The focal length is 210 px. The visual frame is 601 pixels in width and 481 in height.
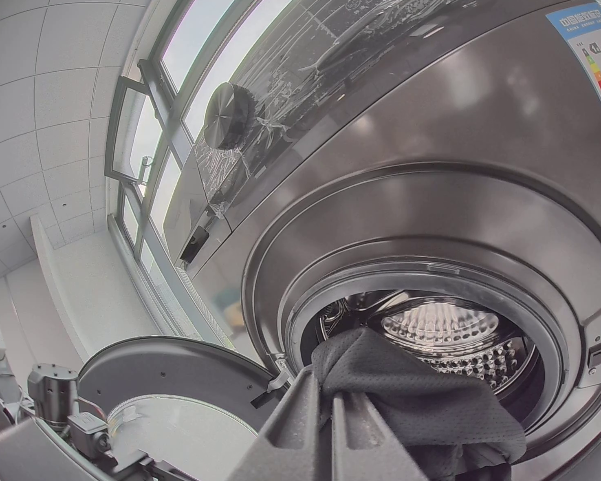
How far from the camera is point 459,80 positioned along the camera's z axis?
7.9 cm

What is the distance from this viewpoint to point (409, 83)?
0.10 m

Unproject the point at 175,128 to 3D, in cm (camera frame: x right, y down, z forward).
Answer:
(-98.3, -87.9, 143.3)

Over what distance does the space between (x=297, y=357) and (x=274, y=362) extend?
79mm

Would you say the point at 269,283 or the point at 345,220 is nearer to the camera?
the point at 345,220

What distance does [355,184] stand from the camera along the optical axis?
13.9cm

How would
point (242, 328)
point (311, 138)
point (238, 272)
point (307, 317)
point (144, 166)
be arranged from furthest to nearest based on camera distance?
point (144, 166)
point (242, 328)
point (238, 272)
point (307, 317)
point (311, 138)

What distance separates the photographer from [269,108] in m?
0.14

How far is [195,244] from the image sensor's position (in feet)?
0.95

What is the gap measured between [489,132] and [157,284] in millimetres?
3851

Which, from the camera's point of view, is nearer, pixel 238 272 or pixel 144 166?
pixel 238 272

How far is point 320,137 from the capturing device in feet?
0.45

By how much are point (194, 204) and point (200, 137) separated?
0.08 m

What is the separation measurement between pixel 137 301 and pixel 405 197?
164.81 inches

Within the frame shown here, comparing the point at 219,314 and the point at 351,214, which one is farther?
the point at 219,314

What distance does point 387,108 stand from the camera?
0.352 ft

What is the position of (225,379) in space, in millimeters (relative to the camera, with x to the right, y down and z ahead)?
(-112, 196, 259)

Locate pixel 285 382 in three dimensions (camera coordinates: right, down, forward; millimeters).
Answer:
(-28, 229, 299)

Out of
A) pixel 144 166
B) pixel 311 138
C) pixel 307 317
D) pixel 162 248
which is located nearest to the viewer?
pixel 311 138

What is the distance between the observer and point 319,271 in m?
0.19

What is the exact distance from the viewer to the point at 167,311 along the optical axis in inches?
122.02

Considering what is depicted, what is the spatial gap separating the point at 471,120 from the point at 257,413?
0.40m

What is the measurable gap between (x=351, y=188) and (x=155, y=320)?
4.09 meters
